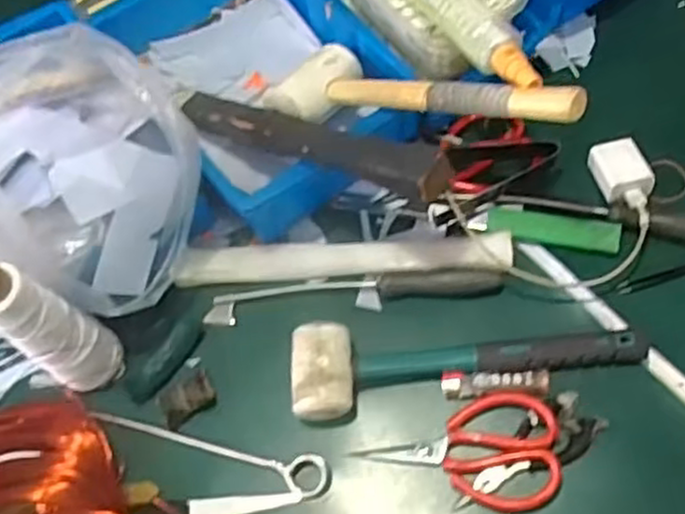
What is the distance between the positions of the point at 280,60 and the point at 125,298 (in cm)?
29.7

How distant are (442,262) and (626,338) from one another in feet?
0.539

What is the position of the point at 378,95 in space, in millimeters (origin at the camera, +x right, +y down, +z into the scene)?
(30, -136, 617)

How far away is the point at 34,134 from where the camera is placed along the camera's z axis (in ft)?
2.078

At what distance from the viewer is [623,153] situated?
0.631 meters

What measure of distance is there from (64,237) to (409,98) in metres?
0.297

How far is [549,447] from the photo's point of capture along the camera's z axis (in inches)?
21.64

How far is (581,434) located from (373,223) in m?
0.259

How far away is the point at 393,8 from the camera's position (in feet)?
2.097

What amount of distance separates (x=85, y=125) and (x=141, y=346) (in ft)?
0.626

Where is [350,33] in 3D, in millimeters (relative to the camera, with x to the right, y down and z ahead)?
(8, -206, 678)

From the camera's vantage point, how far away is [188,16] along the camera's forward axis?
0.757 metres

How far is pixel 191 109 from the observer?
67.5cm

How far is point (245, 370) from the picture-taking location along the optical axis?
2.113 feet

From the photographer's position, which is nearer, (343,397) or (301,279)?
(343,397)

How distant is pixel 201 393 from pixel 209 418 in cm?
3.3

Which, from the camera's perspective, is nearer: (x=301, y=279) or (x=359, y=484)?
(x=359, y=484)

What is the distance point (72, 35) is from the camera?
1.777 feet

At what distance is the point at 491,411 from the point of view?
23.05 inches

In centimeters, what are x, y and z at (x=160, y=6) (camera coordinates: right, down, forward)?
(-17.7, -24.6, 74.1)
